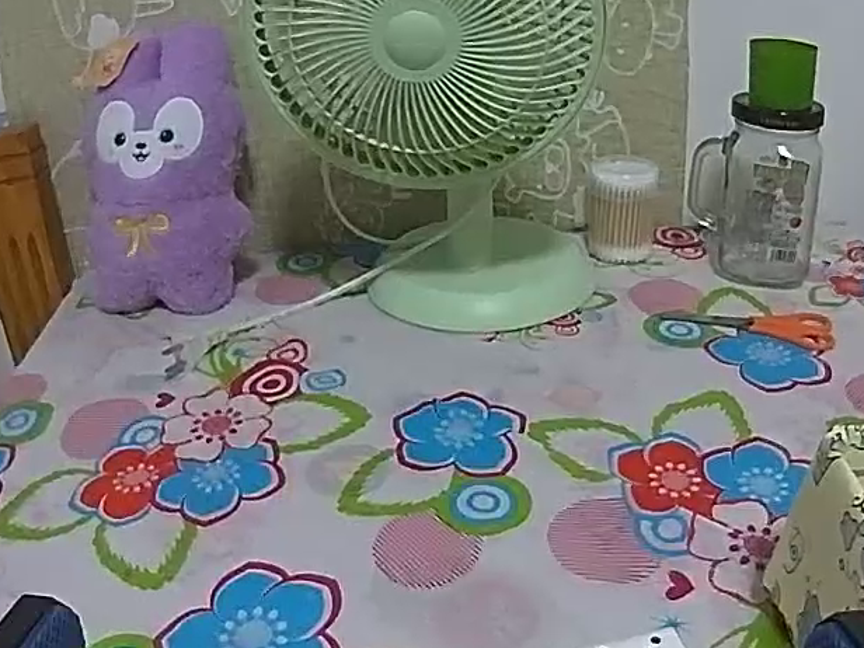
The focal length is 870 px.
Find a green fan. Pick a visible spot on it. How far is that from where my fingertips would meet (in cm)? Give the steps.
Where the fingertips would meet: pixel (435, 582), depth: about 13.1 cm
Green fan: pixel (424, 20), depth: about 45.5 cm
Forward = object depth - fingertip depth = 45.5 - 13.1 = 32.4 cm
Right of the fingertips: about -0.7 cm
Down from the fingertips: about -22.2 cm
Straight-line distance = sqrt(forward^2 + right^2 + down^2) = sqrt(32.4^2 + (-0.7)^2 + (-22.2)^2) = 39.3 cm
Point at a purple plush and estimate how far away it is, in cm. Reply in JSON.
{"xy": [166, 234], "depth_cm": 62.2}
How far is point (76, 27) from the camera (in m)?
0.641
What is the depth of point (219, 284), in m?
0.653
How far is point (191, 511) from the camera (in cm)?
44.7
